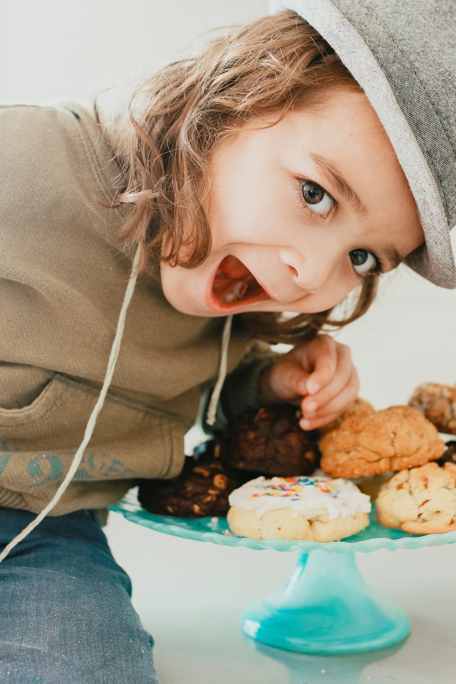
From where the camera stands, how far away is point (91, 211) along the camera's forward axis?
763 mm

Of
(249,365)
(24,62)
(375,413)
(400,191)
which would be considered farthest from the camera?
(24,62)

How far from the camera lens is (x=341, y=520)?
66 centimetres

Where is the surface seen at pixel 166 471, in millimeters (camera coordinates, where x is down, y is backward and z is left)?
(127, -814, 60)

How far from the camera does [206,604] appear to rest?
85cm

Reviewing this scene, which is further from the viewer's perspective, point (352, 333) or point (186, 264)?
point (352, 333)

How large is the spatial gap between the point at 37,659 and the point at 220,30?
0.65m

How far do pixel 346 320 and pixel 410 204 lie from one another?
28cm

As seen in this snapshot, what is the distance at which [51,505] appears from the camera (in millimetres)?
710

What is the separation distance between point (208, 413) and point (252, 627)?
219 millimetres

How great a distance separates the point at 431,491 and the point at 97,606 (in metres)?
0.29

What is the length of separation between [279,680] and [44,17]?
100 cm

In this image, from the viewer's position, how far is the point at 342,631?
0.74m

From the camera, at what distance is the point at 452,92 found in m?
0.61

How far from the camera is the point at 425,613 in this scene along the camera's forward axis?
835 mm

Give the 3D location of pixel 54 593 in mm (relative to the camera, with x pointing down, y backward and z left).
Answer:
(203, -681, 140)

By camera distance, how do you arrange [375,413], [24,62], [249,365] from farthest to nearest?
[24,62], [249,365], [375,413]

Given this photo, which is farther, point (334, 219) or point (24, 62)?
point (24, 62)

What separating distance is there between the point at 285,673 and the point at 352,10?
543 mm

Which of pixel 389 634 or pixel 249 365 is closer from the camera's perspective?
pixel 389 634

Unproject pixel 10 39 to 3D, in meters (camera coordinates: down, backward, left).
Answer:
(-0.46, -1.23, 0.33)

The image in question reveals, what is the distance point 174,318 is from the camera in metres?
0.83

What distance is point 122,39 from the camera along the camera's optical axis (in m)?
1.23
